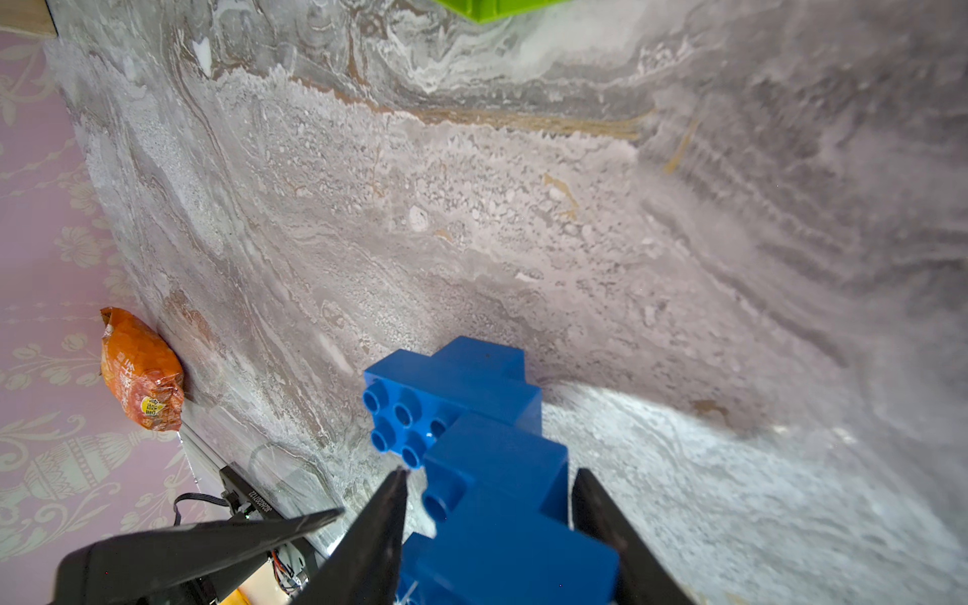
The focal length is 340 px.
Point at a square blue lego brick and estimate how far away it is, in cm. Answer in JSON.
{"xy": [485, 452], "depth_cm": 8.7}
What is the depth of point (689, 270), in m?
0.094
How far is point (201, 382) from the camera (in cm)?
40.3
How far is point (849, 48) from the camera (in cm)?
6.7
